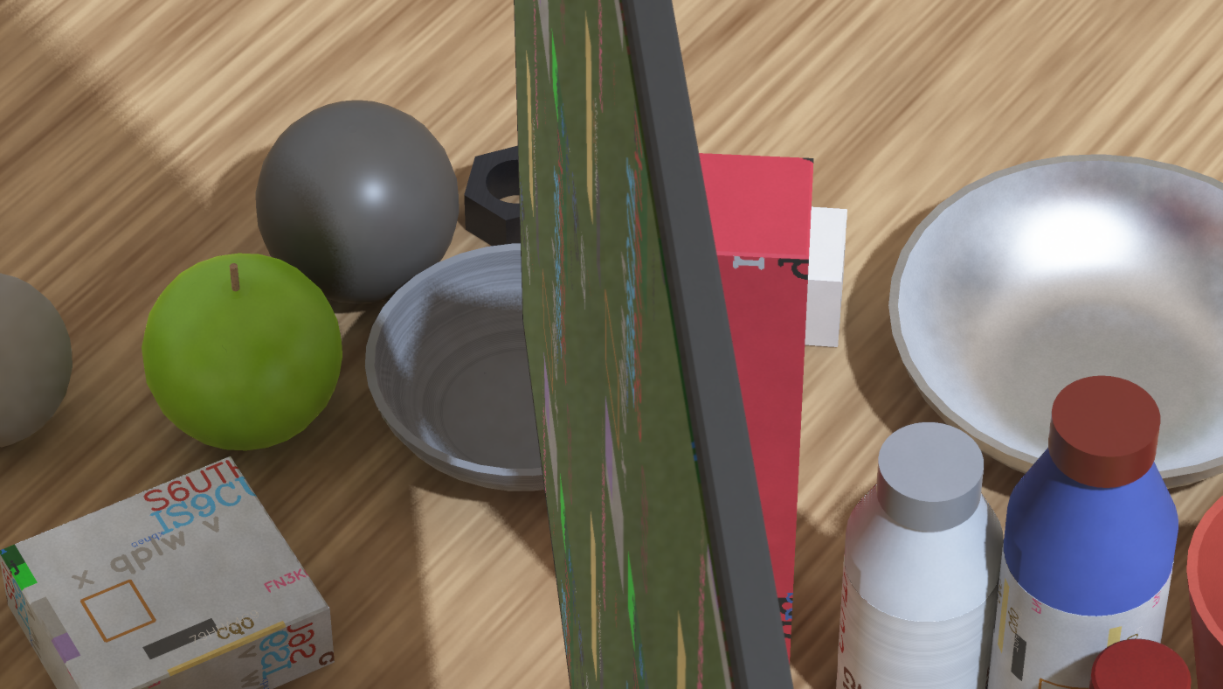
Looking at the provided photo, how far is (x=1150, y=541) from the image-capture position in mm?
1130

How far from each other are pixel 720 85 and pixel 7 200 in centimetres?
25.0

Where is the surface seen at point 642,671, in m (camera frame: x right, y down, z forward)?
(0.006, 0.066, 0.814)

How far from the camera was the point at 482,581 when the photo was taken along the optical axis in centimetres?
125.9

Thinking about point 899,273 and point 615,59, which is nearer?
point 615,59

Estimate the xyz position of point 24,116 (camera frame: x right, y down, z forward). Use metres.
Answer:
(-0.204, -0.079, 1.400)

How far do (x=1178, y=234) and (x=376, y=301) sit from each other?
26.6 centimetres

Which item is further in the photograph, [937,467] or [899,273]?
[899,273]

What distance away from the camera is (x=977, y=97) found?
1.41 metres

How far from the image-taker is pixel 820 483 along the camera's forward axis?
1.29m

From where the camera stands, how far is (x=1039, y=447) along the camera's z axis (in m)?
1.29

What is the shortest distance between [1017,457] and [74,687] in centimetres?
29.7

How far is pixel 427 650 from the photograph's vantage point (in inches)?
48.83

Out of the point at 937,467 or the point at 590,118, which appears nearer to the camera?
the point at 590,118

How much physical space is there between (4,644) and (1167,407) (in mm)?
378

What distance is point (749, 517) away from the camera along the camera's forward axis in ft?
2.10

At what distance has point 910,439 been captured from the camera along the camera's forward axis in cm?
115.4
